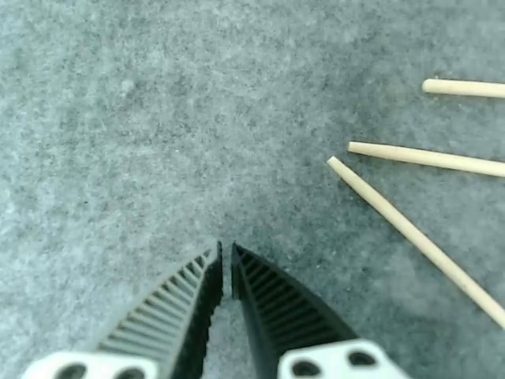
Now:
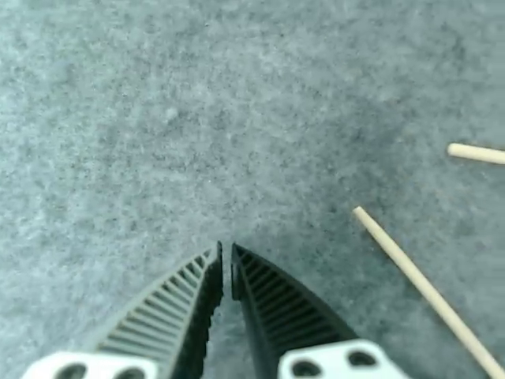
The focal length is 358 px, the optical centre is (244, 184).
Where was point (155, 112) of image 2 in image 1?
[111, 86]
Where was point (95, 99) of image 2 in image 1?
[49, 81]
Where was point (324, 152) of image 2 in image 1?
[293, 105]
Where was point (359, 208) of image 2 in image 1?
[333, 158]
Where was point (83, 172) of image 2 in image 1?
[48, 159]
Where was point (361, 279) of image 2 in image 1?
[343, 229]
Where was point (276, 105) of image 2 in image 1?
[238, 62]
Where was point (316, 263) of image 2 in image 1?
[295, 219]
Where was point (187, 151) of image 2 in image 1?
[150, 122]
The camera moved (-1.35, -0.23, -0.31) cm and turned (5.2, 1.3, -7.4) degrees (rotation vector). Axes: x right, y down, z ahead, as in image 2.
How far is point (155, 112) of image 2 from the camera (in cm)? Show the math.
Match in image 1: (111, 86)
Lens distortion: small
Corrected for the turn = (111, 86) rotated by (-5.2, -1.3, 7.4) degrees = (116, 103)
Parallax in x = 116 - 155 = -39 px
Pixels from centre = 116 - 244 = -128 px
Depth = (focal length * move right - pixels from centre * move ahead) / parallax = (358 * (-1.35) - (-128) * (-0.31)) / (-39) = (-483.3 - 39.68) / (-39) = -522.98 / (-39) = 13.4 cm
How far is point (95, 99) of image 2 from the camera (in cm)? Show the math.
Match in image 1: (49, 81)
Lens distortion: small
Corrected for the turn = (49, 81) rotated by (-5.2, -1.3, 7.4) degrees = (56, 90)
Parallax in x = 56 - 95 = -39 px
Pixels from centre = 56 - 244 = -188 px
Depth = (focal length * move right - pixels from centre * move ahead) / parallax = (358 * (-1.35) - (-188) * (-0.31)) / (-39) = (-483.3 - 58.28) / (-39) = -541.58 / (-39) = 13.9 cm
